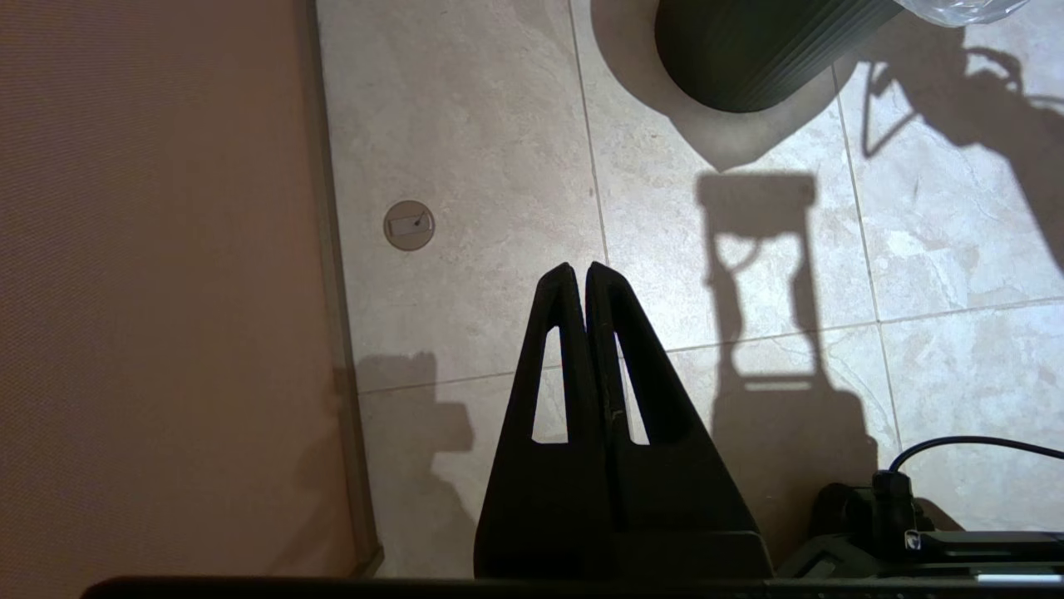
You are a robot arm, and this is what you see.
Question: Tell me how far into the scene the bin sits, measured from the camera. (in centimeters)
Answer: 52.1

Question: In the real world, how wide is the round floor plug? (in centimeters)
Answer: 5.8

